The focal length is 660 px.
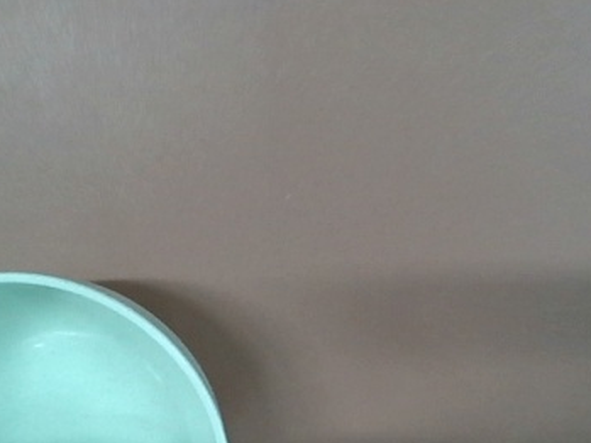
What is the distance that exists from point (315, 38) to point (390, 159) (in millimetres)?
51

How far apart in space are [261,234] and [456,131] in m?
0.081

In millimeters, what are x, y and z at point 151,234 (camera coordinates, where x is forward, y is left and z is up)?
(251, 56, -5)

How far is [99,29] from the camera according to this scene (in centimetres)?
24.4

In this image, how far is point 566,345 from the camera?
0.826ft

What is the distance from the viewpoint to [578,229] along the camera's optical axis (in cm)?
24.8

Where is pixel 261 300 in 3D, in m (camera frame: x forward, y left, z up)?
(0.253, 0.013, -0.031)

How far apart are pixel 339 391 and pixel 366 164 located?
0.089m

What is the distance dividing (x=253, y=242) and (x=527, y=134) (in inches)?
4.23

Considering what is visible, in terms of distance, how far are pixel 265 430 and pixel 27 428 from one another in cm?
9.8

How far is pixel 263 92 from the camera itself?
0.245 metres

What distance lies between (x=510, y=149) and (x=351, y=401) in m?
0.113

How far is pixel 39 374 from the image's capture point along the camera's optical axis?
0.832ft

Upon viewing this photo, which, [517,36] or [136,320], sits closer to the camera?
[136,320]

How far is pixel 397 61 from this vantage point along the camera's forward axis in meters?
0.244

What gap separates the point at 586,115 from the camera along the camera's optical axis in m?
0.244

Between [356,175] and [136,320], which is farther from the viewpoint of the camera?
[356,175]

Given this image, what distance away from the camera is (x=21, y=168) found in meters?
0.250

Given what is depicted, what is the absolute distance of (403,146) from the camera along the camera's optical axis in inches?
9.69

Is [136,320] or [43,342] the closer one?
[136,320]

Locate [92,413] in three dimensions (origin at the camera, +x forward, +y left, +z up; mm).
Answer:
(256, 83, -78)
